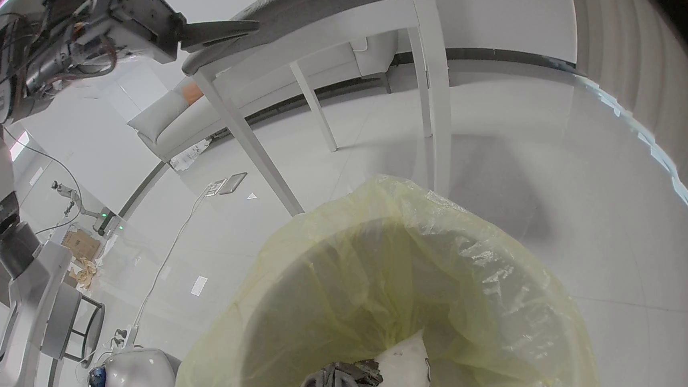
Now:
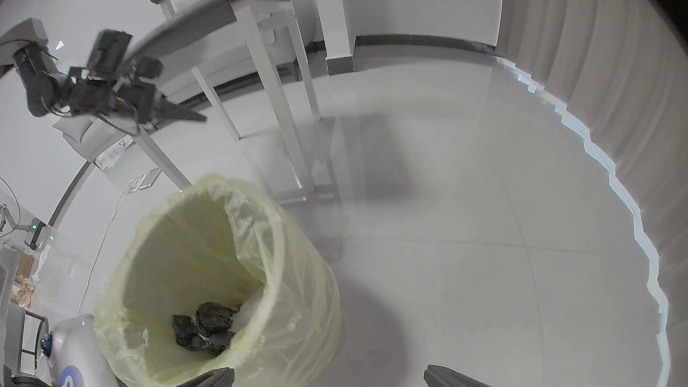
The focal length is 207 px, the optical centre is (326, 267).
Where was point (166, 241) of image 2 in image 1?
[313, 282]
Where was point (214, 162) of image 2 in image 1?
[309, 172]
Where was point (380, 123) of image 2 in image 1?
[500, 146]
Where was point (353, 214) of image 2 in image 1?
hidden
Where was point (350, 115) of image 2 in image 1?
[464, 134]
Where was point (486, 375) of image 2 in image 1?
out of view
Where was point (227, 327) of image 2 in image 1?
out of view
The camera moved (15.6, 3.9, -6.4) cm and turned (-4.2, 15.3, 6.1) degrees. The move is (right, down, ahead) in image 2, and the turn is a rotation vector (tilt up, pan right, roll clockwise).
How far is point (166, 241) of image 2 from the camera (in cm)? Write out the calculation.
Same point in image 1: (313, 282)
Lens distortion: too large to triangulate
Depth by eye ≈ 23.4 cm
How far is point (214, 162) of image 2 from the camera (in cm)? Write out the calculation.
Same point in image 1: (309, 172)
Lens distortion: too large to triangulate
Depth by eye ≈ 68.4 cm
